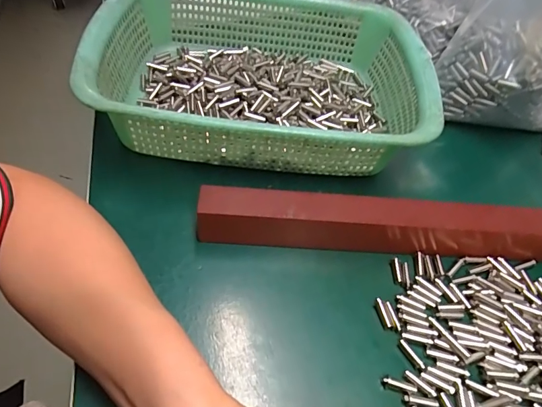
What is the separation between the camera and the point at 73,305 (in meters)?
0.20

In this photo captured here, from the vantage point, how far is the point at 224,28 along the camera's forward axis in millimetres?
438

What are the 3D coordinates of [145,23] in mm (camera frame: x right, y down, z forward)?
(-128, -184, 401)

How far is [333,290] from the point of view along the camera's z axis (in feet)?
0.95

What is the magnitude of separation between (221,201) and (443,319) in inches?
7.02

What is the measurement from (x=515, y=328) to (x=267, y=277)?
0.18 m

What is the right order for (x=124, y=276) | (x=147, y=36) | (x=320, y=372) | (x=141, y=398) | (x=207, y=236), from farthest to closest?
(x=147, y=36), (x=207, y=236), (x=320, y=372), (x=124, y=276), (x=141, y=398)

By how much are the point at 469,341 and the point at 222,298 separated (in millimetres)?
172

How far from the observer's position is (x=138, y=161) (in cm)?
34.0

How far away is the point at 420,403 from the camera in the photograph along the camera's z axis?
24.4 cm

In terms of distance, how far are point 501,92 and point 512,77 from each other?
1.7 cm

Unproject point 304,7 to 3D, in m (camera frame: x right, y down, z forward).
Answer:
(0.036, -0.210, 0.422)

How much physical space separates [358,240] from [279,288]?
0.235 ft

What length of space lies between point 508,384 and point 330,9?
1.216 ft

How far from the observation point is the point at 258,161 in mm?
337

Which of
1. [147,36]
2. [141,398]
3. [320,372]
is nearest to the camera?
[141,398]

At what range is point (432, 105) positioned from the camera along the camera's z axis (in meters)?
0.32

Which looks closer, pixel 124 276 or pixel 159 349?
pixel 159 349

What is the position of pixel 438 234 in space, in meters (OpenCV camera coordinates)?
(0.134, 0.025, 0.319)

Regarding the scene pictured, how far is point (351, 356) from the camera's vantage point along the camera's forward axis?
0.26m

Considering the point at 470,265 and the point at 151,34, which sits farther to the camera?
the point at 151,34

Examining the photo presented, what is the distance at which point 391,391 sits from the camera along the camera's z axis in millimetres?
250

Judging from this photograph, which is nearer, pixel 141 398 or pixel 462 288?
pixel 141 398
